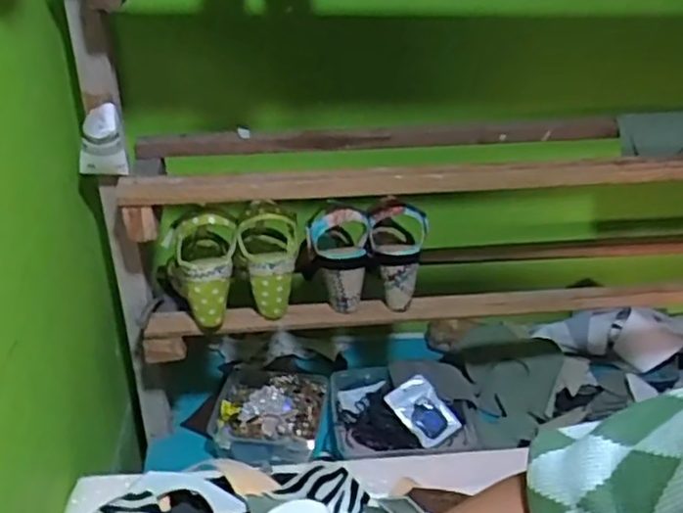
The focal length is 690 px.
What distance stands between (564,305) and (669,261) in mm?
259

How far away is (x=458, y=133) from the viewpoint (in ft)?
3.148

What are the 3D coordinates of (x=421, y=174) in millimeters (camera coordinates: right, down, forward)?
(97, -99, 836)

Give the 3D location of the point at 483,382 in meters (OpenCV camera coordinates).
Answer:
(0.232, 0.205, 1.125)

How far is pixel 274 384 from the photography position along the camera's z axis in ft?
3.547

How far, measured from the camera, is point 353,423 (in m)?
1.032

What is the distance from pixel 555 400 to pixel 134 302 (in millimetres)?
666

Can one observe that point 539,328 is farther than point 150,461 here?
Yes

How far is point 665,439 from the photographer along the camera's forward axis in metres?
0.341

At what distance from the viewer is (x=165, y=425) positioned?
1088 mm

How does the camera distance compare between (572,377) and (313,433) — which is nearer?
(313,433)

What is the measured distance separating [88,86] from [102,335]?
0.352 meters

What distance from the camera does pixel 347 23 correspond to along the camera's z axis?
103.3cm

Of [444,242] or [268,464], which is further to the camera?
[444,242]

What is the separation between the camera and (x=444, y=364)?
3.706 feet

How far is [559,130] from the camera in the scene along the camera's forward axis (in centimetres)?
97.8

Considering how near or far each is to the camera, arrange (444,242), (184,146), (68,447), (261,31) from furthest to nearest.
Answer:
(444,242) → (261,31) → (184,146) → (68,447)

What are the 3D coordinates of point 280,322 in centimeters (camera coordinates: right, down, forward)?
(-8.3, 9.0, 94.1)

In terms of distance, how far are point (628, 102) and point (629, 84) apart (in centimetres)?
6.0

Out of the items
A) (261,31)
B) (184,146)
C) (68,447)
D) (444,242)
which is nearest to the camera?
(68,447)

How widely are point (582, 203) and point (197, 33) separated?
2.312 ft

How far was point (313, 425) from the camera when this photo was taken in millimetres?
1022

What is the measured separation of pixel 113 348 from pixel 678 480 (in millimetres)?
859
